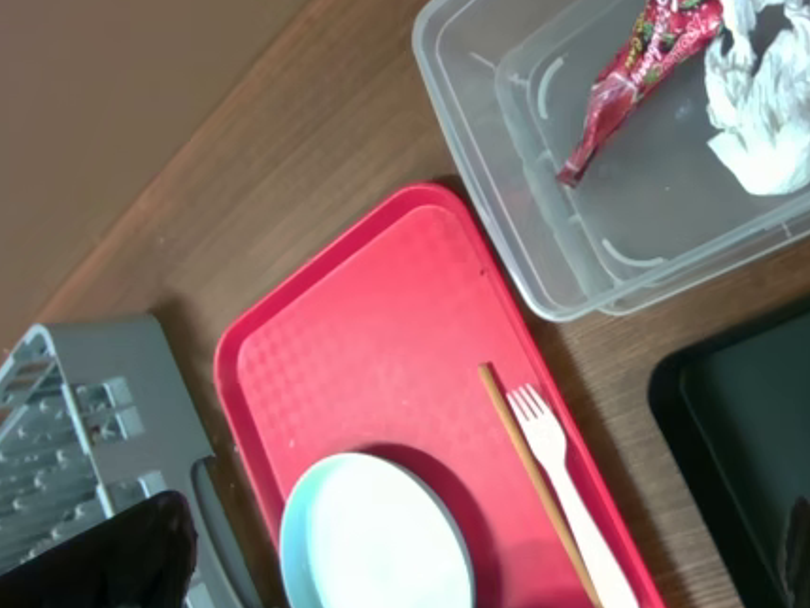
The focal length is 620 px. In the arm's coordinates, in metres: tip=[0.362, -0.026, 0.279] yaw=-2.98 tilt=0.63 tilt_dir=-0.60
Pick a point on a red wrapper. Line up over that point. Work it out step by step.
Red wrapper: at (675, 29)
Going straight down, the gripper lands at: (726, 358)
Error right in the picture ~ -0.026 m
Error up in the picture ~ 0.187 m
Picture right, in the arm's axes = (cos(yaw), sin(yaw)) = (cos(-2.98), sin(-2.98)) = (-0.987, -0.161)
Picture up, in the arm's axes = (-sin(yaw), cos(yaw)) = (0.161, -0.987)
Move = error right * picture right + error up * picture up = -0.026 * (-0.987, -0.161) + 0.187 * (0.161, -0.987) = (0.056, -0.180) m
Goal = tip + move = (0.362, -0.026) + (0.056, -0.180) = (0.418, -0.206) m
Length of the move = sqrt(0.056**2 + (-0.180)**2) = 0.189 m
Lined up already (within 0.02 m)? 0.189 >= 0.02, so no
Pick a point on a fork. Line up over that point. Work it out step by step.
Fork: at (533, 412)
Going straight down, the gripper lands at: (726, 358)
Error right in the picture ~ -0.120 m
Error up in the picture ~ -0.042 m
Picture right, in the arm's axes = (cos(yaw), sin(yaw)) = (cos(-2.98), sin(-2.98)) = (-0.987, -0.161)
Picture up, in the arm's axes = (-sin(yaw), cos(yaw)) = (0.161, -0.987)
Move = error right * picture right + error up * picture up = -0.120 * (-0.987, -0.161) + (-0.042) * (0.161, -0.987) = (0.112, 0.061) m
Goal = tip + move = (0.362, -0.026) + (0.112, 0.061) = (0.474, 0.035) m
Length of the move = sqrt(0.112**2 + 0.061**2) = 0.128 m
Lined up already (within 0.02 m)? 0.128 >= 0.02, so no
